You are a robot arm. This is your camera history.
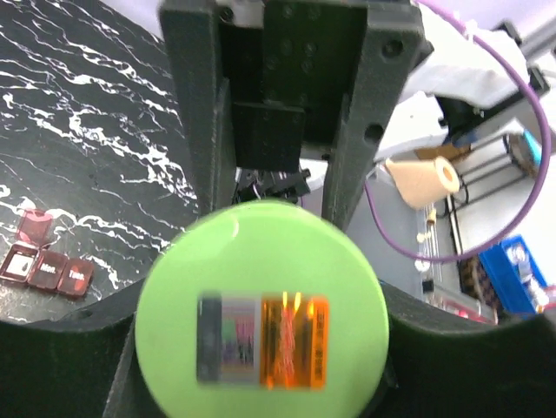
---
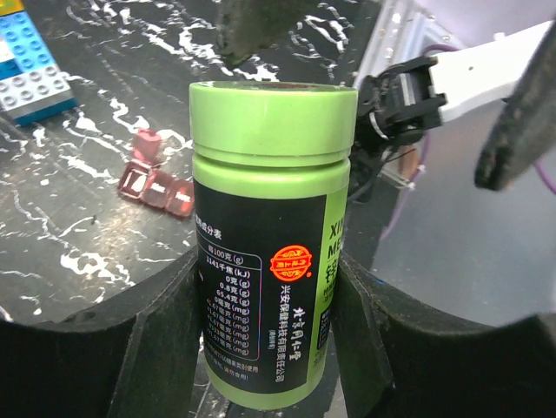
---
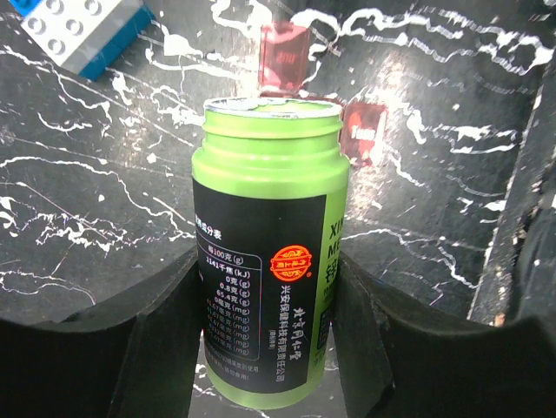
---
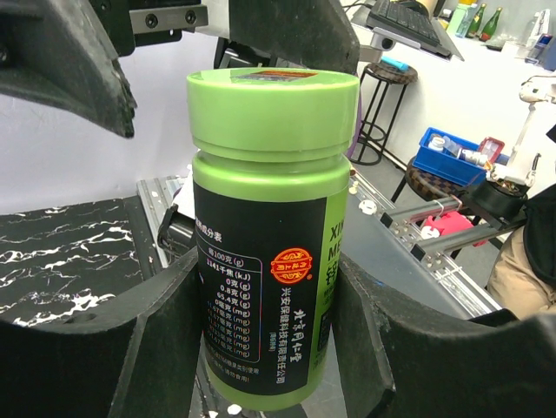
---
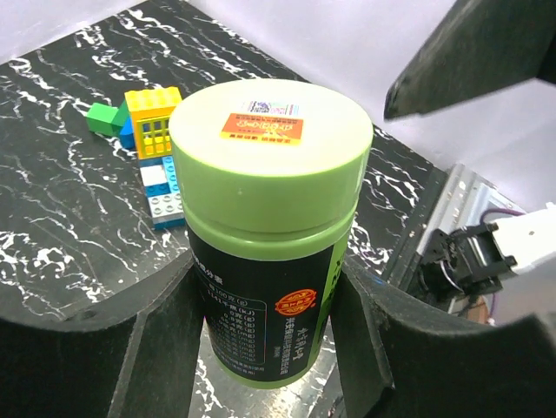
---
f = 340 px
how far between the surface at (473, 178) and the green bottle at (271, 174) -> around 29.9 inches
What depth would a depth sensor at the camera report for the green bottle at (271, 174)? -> around 2.5 inches
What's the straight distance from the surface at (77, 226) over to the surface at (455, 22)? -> around 18.9 inches
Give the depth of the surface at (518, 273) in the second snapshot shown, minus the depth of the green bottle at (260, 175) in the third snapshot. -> 19.0 inches
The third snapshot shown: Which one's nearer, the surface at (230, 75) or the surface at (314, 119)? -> the surface at (314, 119)
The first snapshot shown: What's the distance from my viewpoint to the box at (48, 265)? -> around 14.5 inches
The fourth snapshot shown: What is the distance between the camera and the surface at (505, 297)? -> around 32.1 inches
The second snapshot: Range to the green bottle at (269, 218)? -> around 3.5 inches
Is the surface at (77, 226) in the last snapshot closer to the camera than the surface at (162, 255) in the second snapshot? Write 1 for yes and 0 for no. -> 0
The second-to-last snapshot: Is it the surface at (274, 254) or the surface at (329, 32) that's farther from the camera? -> the surface at (329, 32)
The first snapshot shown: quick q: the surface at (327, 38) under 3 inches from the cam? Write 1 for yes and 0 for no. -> 0
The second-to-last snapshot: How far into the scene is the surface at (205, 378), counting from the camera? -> around 18.6 inches
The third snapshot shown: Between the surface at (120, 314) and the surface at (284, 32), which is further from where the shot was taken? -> the surface at (284, 32)
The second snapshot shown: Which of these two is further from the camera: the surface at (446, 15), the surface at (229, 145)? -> the surface at (446, 15)
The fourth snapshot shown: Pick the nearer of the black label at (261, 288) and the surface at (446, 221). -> the black label at (261, 288)
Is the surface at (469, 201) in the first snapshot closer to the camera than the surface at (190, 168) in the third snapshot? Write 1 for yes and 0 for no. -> 0
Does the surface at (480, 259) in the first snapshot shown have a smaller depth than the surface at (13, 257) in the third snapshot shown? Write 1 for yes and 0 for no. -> 0
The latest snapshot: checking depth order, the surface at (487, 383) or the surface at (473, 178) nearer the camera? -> the surface at (487, 383)
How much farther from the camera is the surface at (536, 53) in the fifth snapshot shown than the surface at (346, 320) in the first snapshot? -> 3.0 inches
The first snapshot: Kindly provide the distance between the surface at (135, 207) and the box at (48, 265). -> around 5.3 inches
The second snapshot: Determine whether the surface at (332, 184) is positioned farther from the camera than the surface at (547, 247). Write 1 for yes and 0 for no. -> 0
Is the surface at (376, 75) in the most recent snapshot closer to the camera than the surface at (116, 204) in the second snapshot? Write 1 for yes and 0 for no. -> 0
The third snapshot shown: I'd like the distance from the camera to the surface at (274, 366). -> around 4.4 inches
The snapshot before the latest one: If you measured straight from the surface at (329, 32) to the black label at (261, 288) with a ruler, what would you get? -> around 3.7 inches
